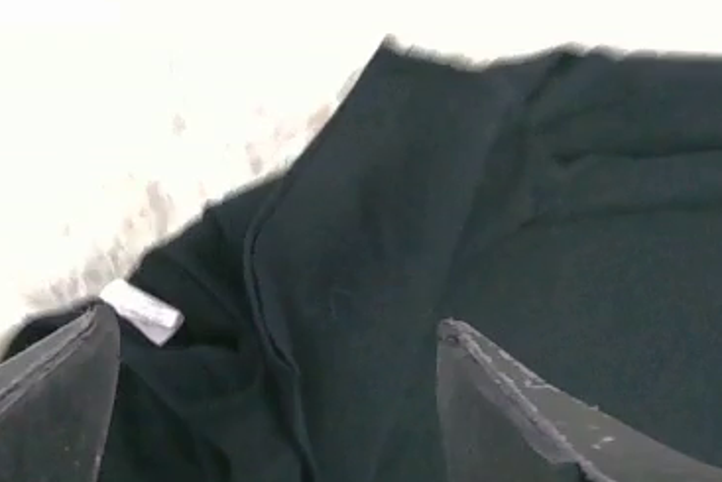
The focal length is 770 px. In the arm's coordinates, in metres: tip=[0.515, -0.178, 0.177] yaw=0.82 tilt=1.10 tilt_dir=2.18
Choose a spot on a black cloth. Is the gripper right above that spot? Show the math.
Black cloth: pixel (695, 239)
Spot straight below the gripper: (152, 352)
Error right in the image: about 0.285 m
Error up in the image: about 0.066 m
Image right, in the arm's axes = (cos(yaw), sin(yaw)) = (cos(0.82), sin(0.82)) = (0.682, 0.731)
Image up, in the arm's axes = (-sin(yaw), cos(yaw)) = (-0.731, 0.682)
Move = error right * image right + error up * image up = 0.285 * (0.682, 0.731) + 0.066 * (-0.731, 0.682) = (0.146, 0.253) m
Target = tip + move = (0.515, -0.178) + (0.146, 0.253) = (0.661, 0.075) m
Distance to move = sqrt(0.146^2 + 0.253^2) = 0.292 m
Lined up (within 0.02 m)? 0.292 >= 0.02, so no
